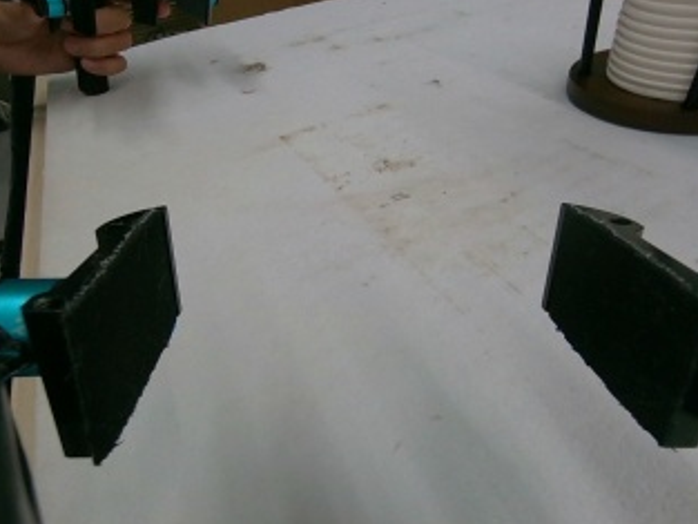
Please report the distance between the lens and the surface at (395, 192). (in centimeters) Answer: 23.5 cm
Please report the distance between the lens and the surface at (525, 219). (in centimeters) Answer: 20.9 cm
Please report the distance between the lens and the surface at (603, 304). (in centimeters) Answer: 9.4 cm
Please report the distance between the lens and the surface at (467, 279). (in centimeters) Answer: 18.5 cm
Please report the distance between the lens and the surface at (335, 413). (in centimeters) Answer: 14.6 cm
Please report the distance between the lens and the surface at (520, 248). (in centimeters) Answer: 19.5 cm
